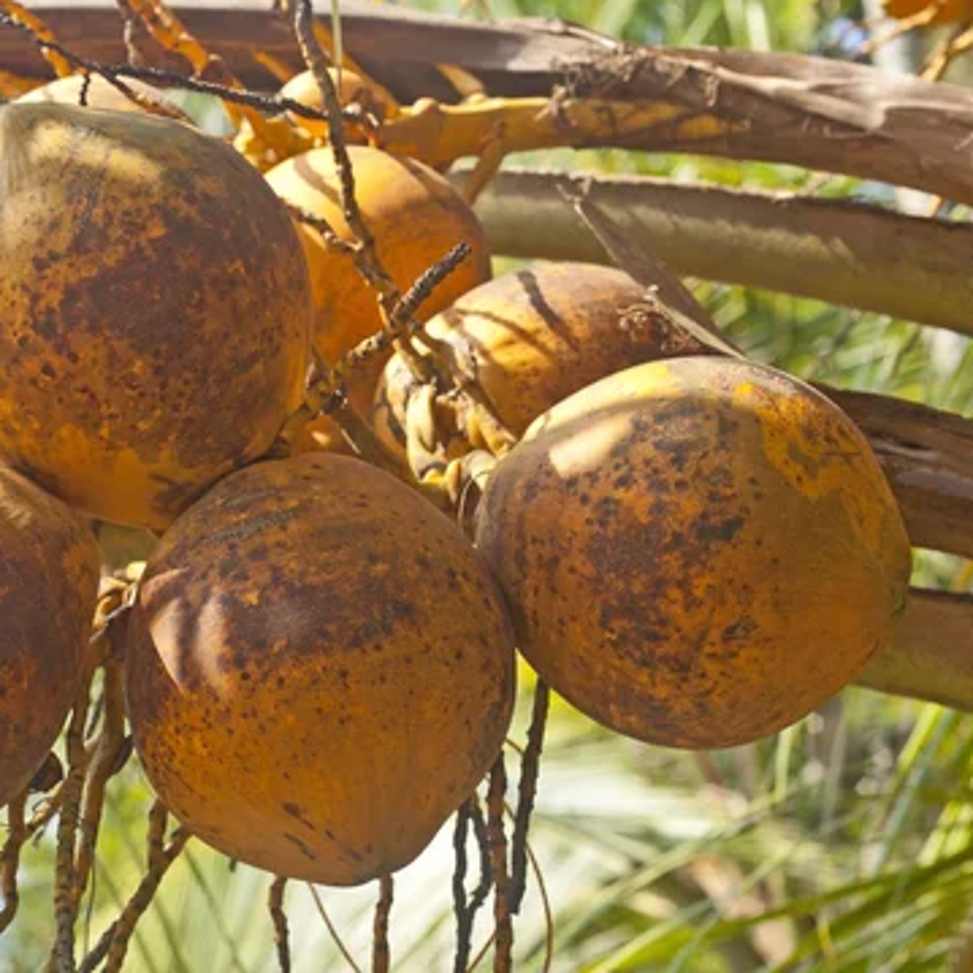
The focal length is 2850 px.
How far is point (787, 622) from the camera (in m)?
1.413
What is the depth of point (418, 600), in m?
1.386
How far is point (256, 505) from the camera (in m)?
1.428
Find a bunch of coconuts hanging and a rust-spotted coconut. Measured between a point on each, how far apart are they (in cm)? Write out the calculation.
Bunch of coconuts hanging: pixel (264, 551), depth ≈ 139.9 cm
Rust-spotted coconut: pixel (318, 668), depth ≈ 136.6 cm
Gap across the image ≈ 6.1 cm
Depth gap = 139.9 - 136.6 = 3.3 cm
Distance = √(gap across the image² + depth gap²) = √(6.1² + 3.3²) = 6.9 cm
